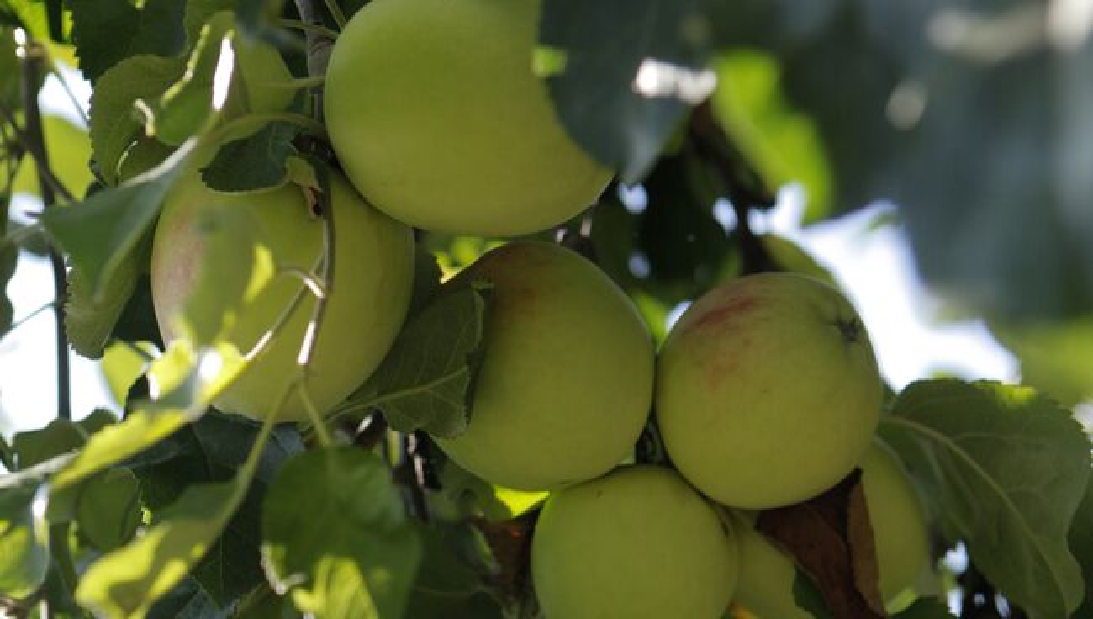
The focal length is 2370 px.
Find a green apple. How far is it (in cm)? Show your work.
Location: (300, 249)
Opposite edges: (155, 236), (397, 330)
Apparent size = √((397 - 155)² + (330 - 236)²) = 260 px
True size ≈ 6.7 cm
Distance from the camera = focal length · true size / apparent size = 2370 · 6.7 / 260 = 61.1 cm
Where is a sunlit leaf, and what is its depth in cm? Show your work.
Location: (431, 365)
Opposite edges: (396, 428), (481, 283)
Apparent size = √((481 - 396)² + (428 - 283)²) = 168 px
True size ≈ 4.6 cm
Distance from the camera = focal length · true size / apparent size = 2370 · 4.6 / 168 = 64.9 cm
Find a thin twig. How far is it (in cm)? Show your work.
Location: (49, 202)
Opposite edges: (29, 41), (69, 417)
Apparent size = √((69 - 29)² + (417 - 41)²) = 378 px
True size ≈ 12.9 cm
Distance from the camera = focal length · true size / apparent size = 2370 · 12.9 / 378 = 80.9 cm
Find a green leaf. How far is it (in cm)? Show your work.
Location: (217, 465)
Opposite edges: (205, 414), (234, 601)
Apparent size = √((234 - 205)² + (601 - 414)²) = 189 px
True size ≈ 5.3 cm
Distance from the camera = focal length · true size / apparent size = 2370 · 5.3 / 189 = 66.5 cm
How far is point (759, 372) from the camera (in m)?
0.671
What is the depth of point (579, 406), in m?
0.662
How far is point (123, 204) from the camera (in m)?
0.546
